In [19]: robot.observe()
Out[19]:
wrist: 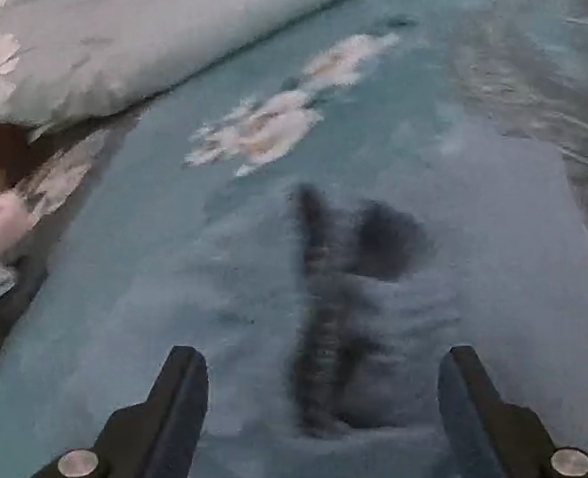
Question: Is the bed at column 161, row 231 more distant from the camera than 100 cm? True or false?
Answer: false

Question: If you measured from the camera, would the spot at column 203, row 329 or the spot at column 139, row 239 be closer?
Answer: spot at column 203, row 329

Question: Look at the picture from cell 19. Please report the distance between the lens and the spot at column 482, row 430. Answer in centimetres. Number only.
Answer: 8.6

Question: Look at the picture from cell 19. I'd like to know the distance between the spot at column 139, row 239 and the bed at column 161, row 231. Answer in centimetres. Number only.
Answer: 3.3

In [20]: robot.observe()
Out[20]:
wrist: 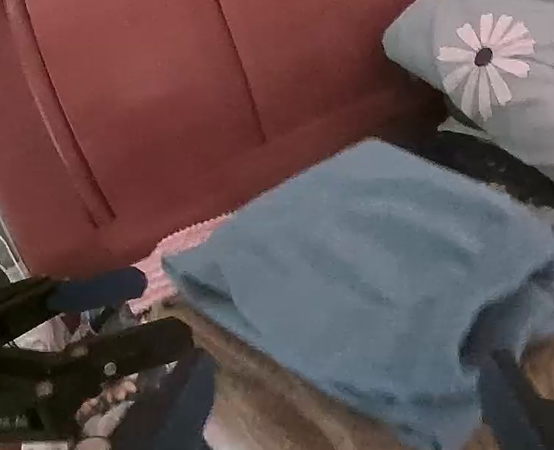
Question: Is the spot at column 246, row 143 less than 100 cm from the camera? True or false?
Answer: true

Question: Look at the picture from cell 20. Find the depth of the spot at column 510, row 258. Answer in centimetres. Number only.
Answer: 17.2

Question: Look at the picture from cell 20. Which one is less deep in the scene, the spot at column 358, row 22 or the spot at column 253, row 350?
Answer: spot at column 253, row 350

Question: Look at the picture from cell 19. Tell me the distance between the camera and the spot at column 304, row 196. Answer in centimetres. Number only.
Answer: 22.0

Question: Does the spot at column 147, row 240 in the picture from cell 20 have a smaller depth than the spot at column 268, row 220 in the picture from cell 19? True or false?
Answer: false

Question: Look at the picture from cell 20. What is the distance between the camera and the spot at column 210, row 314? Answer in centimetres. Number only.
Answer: 27.5

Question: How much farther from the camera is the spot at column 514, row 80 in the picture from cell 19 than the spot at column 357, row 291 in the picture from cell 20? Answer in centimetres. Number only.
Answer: 6.3

